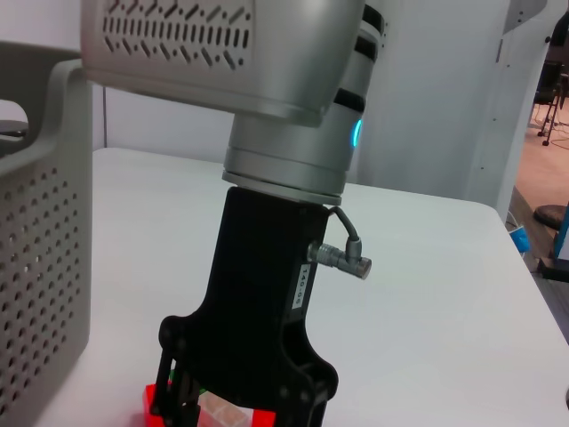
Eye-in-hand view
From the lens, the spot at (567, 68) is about 418.8 cm away.
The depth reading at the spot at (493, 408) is 35.6 cm.
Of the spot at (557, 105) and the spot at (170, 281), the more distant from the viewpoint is the spot at (557, 105).
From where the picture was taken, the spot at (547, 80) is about 415.1 cm away.
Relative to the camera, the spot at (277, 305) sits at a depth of 20.0 cm.
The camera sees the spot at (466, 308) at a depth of 47.4 cm.
